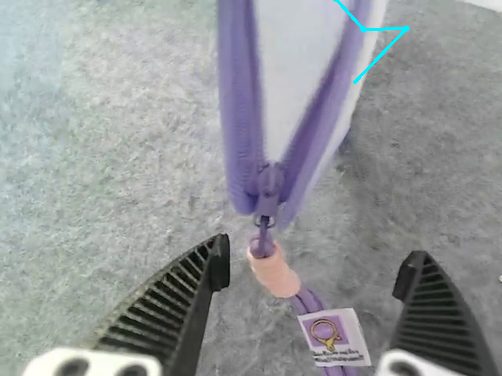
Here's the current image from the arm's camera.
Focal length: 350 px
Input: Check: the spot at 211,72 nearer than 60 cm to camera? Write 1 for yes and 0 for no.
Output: 1
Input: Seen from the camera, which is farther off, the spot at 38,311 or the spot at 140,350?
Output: The spot at 38,311
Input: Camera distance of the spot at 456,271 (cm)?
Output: About 23.0 cm
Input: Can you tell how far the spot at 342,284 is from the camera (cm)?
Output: About 23.3 cm
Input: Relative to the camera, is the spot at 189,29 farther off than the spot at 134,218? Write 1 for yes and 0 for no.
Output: 1
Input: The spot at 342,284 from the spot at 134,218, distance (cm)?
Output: About 16.0 cm
